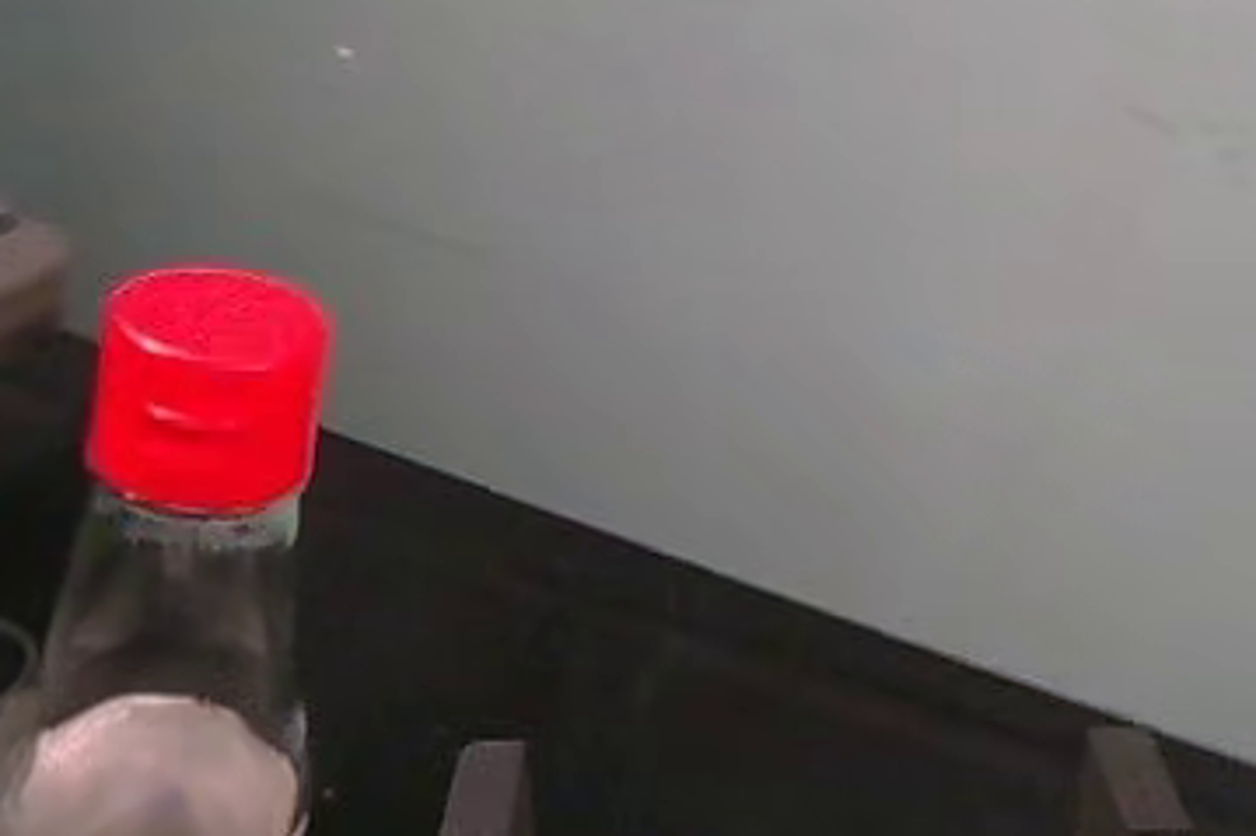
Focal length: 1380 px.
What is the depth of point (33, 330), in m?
0.198
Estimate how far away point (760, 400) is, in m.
0.771
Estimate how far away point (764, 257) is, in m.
0.743
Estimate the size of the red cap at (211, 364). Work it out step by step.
True span ≈ 3.3 cm
Edge pixels: (193, 512), (223, 269)
Span in pixels = √((223 - 193)² + (512 - 269)²) = 245 px
